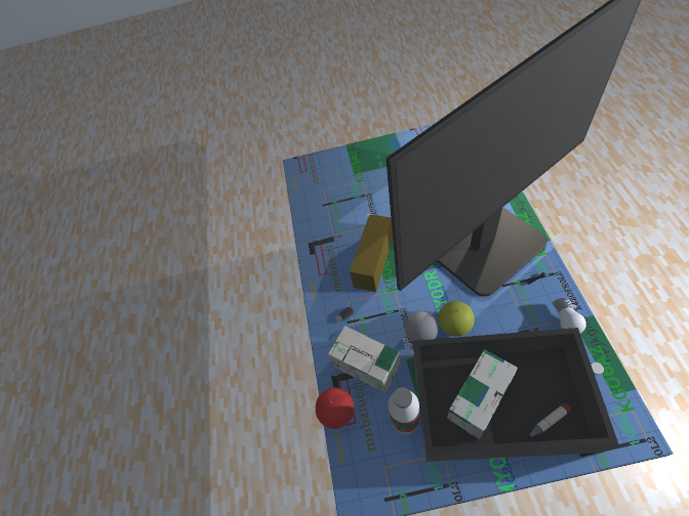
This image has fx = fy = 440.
i need the depth for the box near (365, 358)
A rough figure will do.
Answer: Close to 82 cm.
Estimate the real-world distance between the bottle near (404, 411) and the spot at (538, 405). A rough figure will do.
Answer: Around 28 cm, point to point.
I'm wondering how far the box near (365, 358) is from the spot at (606, 277). A rough figure will do.
Answer: They're about 124 cm apart.
Please give distance of the marker near (550, 420) from the monitor near (499, 157). A rough figure will do.
Answer: I get 47 cm.
Say the depth of the bottle near (404, 411). A rough figure will do.
Answer: I'd estimate 71 cm.
Let me know the depth of the monitor near (499, 157). A rough figure will do.
Answer: Depth: 73 cm.
Need depth of the marker near (550, 420) from the camera. A rough figure will do.
Answer: Looks like 77 cm.
Is the spot at (468, 420) less than 34 cm out from the lens?
Answer: no
